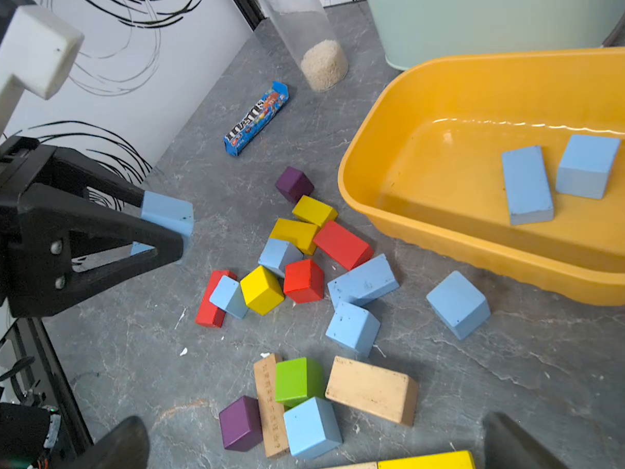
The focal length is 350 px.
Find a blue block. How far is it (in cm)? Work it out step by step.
Position in the image: (457, 301)
Opposite edges: (441, 320), (477, 289)
Apparent span = √((477 - 441)² + (320 - 289)²) = 48 px
Actual span ≈ 3.2 cm
Depth = focal length × actual span / apparent span = 350 × 3.2 / 48 = 23.3 cm
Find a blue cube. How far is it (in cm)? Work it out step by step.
Position in the image: (309, 421)
Opposite edges: (287, 435), (336, 421)
Apparent span = √((336 - 287)² + (435 - 421)²) = 51 px
Actual span ≈ 3.8 cm
Depth = focal length × actual span / apparent span = 350 × 3.8 / 51 = 26.1 cm
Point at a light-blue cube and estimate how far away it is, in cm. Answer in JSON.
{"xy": [591, 152], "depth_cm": 24.6}
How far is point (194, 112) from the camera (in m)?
0.70
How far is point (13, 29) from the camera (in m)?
0.14
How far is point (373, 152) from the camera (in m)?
0.34
